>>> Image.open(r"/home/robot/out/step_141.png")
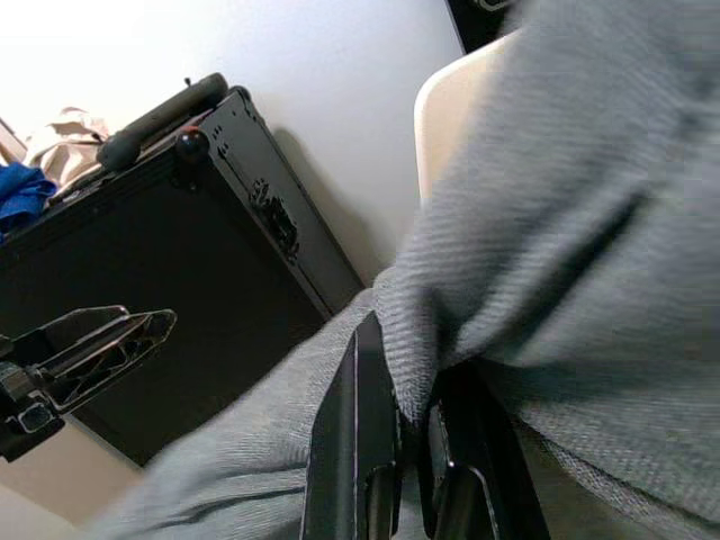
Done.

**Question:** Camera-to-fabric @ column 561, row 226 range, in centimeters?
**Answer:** 6.3 centimeters

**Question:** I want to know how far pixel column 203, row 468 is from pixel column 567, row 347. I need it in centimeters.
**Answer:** 9.4 centimeters

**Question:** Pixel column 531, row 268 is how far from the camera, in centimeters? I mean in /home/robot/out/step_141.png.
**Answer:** 6.5 centimeters

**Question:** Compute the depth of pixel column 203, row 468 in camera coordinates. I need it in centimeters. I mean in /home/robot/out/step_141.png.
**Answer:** 11.5 centimeters

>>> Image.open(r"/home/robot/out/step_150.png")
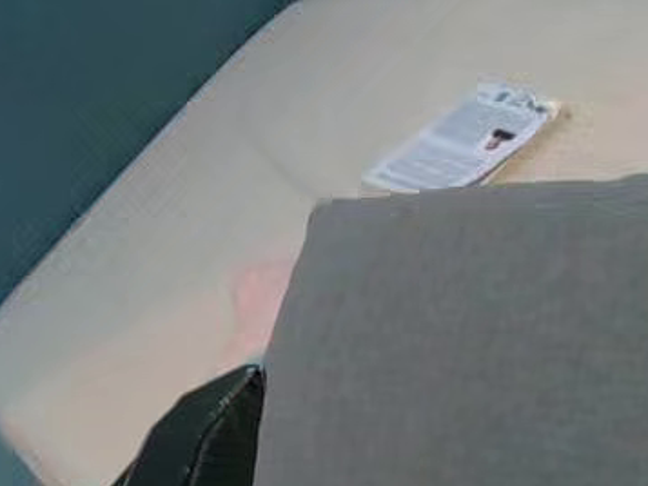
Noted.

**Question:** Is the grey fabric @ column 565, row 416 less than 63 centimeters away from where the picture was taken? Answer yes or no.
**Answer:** yes

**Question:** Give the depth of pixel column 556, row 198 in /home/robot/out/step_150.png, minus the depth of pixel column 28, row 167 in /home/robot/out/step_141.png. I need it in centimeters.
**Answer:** -41.6 centimeters

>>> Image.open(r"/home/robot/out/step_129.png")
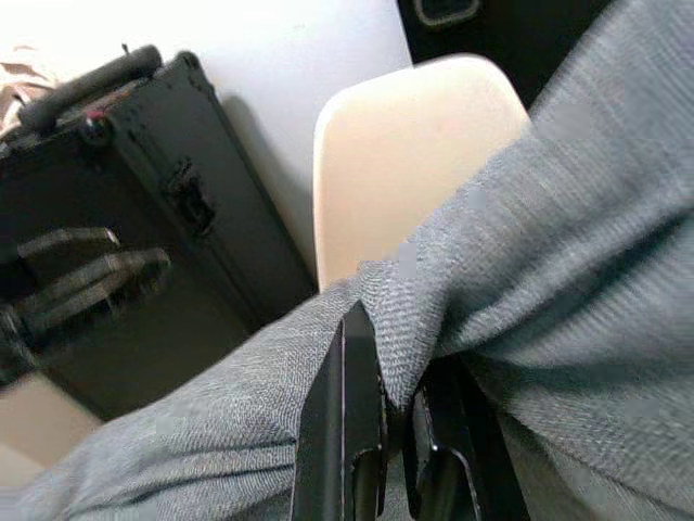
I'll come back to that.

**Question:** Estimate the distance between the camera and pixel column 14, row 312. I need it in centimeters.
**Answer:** 19.1 centimeters

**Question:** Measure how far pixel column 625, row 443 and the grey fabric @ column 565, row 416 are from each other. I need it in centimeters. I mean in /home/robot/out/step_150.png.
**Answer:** 2.4 centimeters

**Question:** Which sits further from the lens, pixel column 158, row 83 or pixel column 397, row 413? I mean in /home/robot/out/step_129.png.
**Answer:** pixel column 158, row 83

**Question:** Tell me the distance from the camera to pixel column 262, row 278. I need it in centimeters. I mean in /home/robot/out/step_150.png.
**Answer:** 64.2 centimeters

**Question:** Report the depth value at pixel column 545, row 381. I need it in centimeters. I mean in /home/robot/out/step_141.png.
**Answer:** 7.7 centimeters

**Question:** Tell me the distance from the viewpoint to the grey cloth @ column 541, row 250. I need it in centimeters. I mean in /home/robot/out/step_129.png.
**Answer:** 6.3 centimeters

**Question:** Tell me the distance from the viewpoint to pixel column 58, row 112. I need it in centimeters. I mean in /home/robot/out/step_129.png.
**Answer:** 55.8 centimeters

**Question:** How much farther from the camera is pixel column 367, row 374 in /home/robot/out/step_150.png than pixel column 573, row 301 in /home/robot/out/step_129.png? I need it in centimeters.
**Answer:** 25.9 centimeters

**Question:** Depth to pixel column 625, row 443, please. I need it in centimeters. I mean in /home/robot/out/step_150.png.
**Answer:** 24.2 centimeters

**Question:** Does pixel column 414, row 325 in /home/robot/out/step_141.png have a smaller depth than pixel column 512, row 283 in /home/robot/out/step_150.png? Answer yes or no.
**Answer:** yes

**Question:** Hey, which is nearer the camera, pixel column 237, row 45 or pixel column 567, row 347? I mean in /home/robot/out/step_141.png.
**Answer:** pixel column 567, row 347

